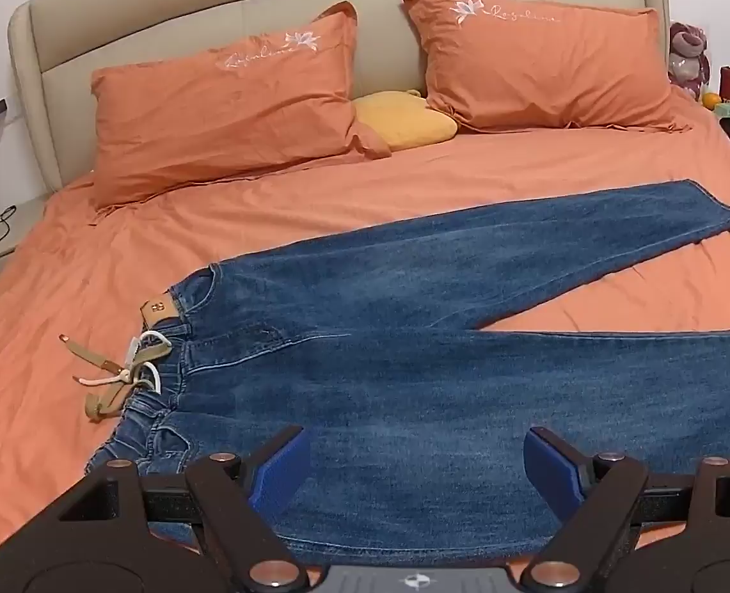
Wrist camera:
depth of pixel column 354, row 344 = 50 centimetres.
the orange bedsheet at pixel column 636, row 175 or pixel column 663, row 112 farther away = Pixel column 663, row 112.
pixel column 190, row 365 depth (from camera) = 53 centimetres.
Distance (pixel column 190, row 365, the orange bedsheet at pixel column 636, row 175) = 82 centimetres.
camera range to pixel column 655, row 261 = 58 centimetres.
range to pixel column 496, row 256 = 61 centimetres.
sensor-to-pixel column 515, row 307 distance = 54 centimetres.
